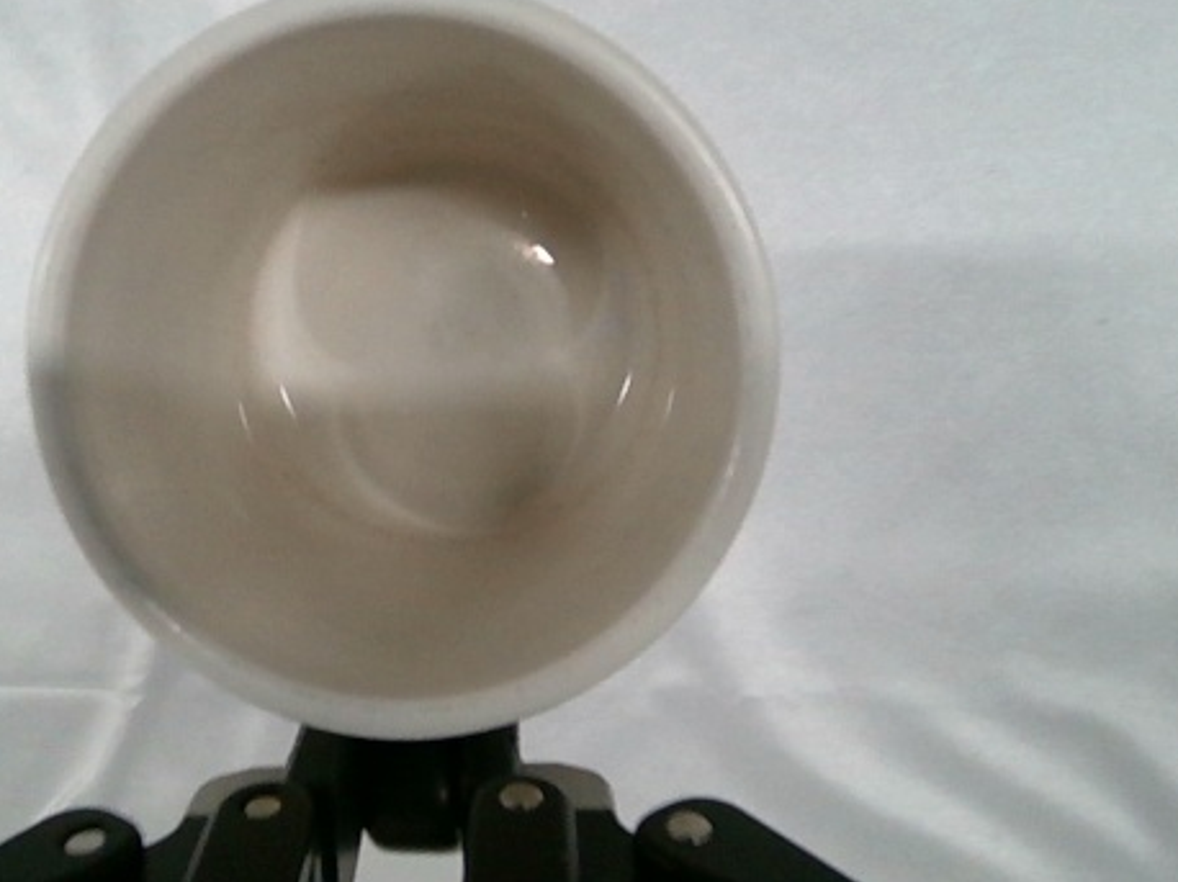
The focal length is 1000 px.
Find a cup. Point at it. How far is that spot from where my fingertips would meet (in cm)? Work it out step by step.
Where the fingertips would meet: pixel (416, 718), depth ≈ 16.4 cm
Cup: pixel (405, 340), depth ≈ 19.9 cm
Ahead = object depth − fingertip depth = 19.9 − 16.4 = 3.5 cm
Right of the fingertips ≈ -0.4 cm
Down from the fingertips ≈ -6.3 cm
Straight-line distance = √(ahead² + right² + down²) = √(3.5² + (-0.4)² + (-6.3)²) = 7.2 cm
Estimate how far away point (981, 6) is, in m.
0.34
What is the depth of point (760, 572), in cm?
34.9
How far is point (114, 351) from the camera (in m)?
0.14
